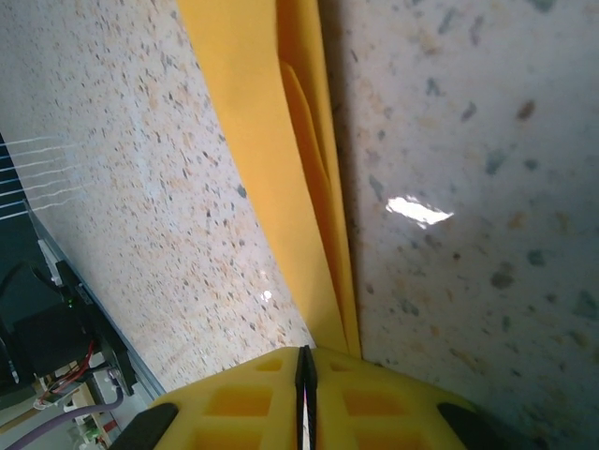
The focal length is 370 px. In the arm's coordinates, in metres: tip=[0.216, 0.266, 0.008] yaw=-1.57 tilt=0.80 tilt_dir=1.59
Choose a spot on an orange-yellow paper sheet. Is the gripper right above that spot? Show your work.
Orange-yellow paper sheet: at (258, 47)
Where the gripper would land: (316, 357)
Gap right in the image ≈ -0.009 m
Gap up in the image ≈ 0.072 m
Image right, in the arm's axes = (cos(yaw), sin(yaw)) = (cos(-1.57), sin(-1.57)) = (0.001, -1.000)
Image up, in the arm's axes = (-sin(yaw), cos(yaw)) = (1.000, 0.001)
Move = gap right × image right + gap up × image up = -0.009 × (0.001, -1.000) + 0.072 × (1.000, 0.001) = (0.072, 0.009) m
New position = tip + move = (0.216, 0.266) + (0.072, 0.009) = (0.288, 0.275) m
Length of the move = √(0.072² + 0.009²) = 0.073 m
Lined up (within 0.02 m)? 0.073 ≥ 0.02, so no
